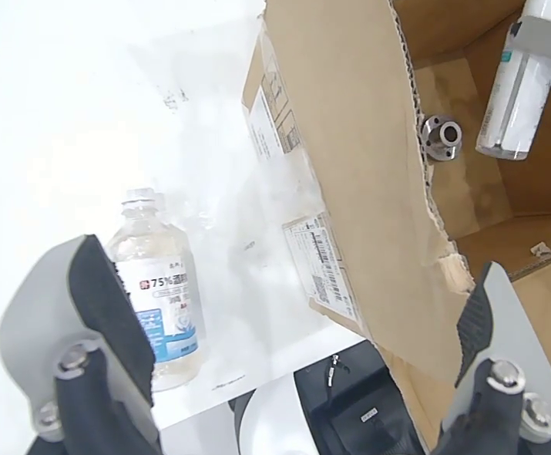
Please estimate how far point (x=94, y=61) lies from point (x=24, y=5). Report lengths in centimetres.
Looks like 8.2 centimetres.
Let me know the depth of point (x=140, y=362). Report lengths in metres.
I'd estimate 0.100 metres.
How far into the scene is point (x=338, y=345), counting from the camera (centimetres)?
41.1 centimetres.
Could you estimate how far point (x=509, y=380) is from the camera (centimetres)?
7.5 centimetres, roughly.
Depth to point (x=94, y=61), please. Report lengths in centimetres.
That's 37.2 centimetres.
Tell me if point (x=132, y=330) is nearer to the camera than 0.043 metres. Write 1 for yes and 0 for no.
0
